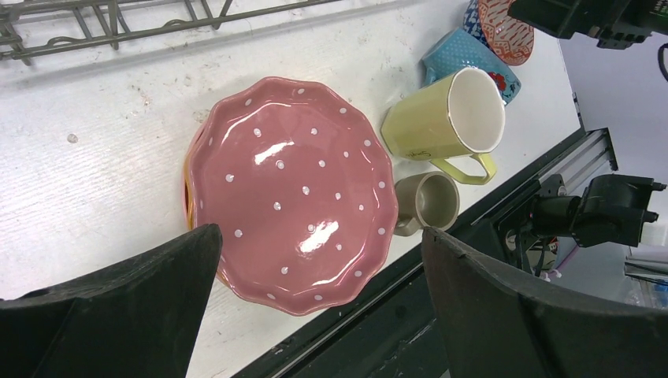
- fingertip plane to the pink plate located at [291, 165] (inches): 5
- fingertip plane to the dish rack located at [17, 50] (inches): 6
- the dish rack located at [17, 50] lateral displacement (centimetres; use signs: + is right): -22
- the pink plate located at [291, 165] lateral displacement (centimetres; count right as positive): -3
